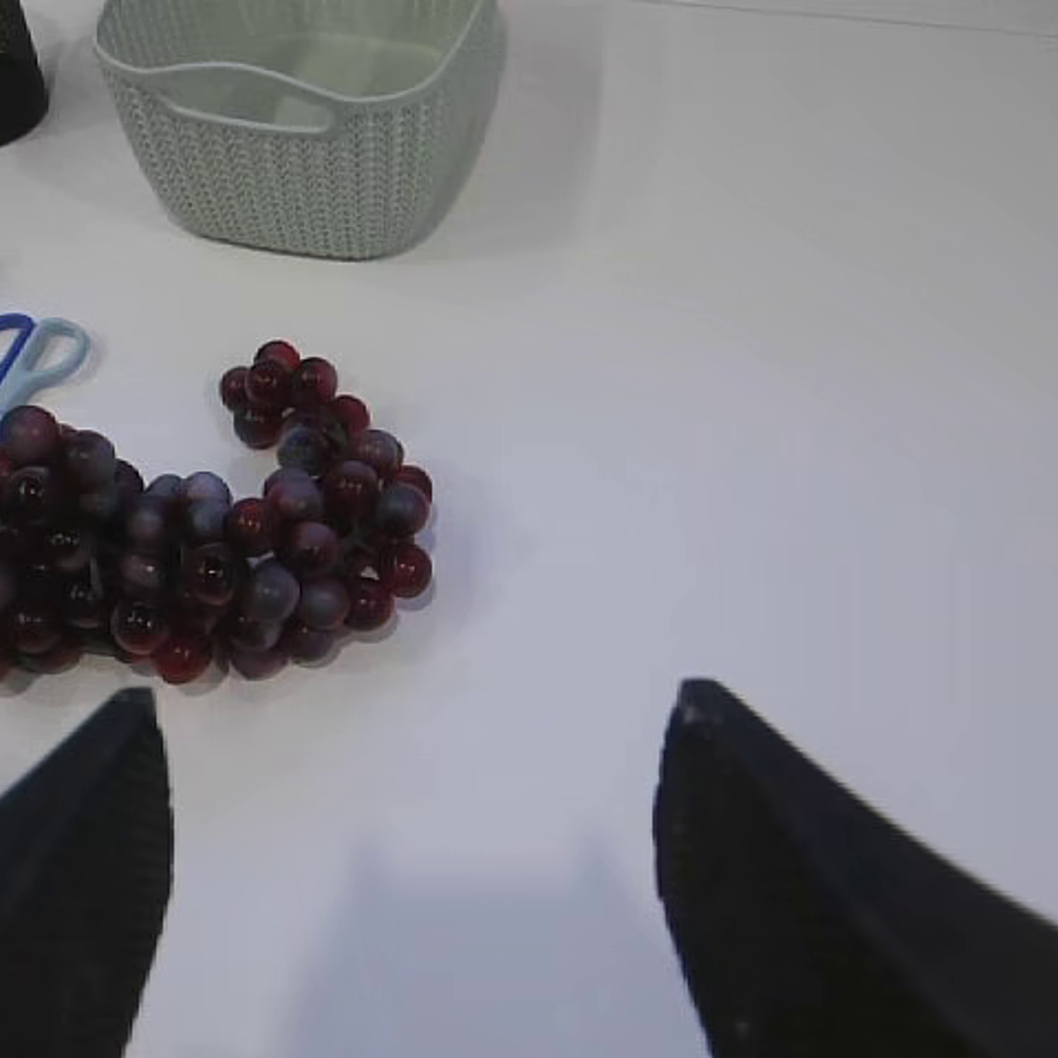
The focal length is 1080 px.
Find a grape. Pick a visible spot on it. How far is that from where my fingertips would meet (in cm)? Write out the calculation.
Where the fingertips would meet: at (408, 714), depth ≈ 12.1 cm
Grape: at (29, 435), depth ≈ 33.2 cm
Ahead = object depth - fingertip depth = 33.2 - 12.1 = 21.1 cm
Right of the fingertips ≈ -11.8 cm
Down from the fingertips ≈ -4.1 cm
Total distance = sqrt(ahead^2 + right^2 + down^2) = sqrt(21.1^2 + (-11.8)^2 + (-4.1)^2) = 24.5 cm
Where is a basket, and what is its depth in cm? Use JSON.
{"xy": [294, 126], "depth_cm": 43.1}
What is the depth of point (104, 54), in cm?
43.1
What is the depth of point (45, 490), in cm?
33.0
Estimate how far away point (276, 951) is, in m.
0.313
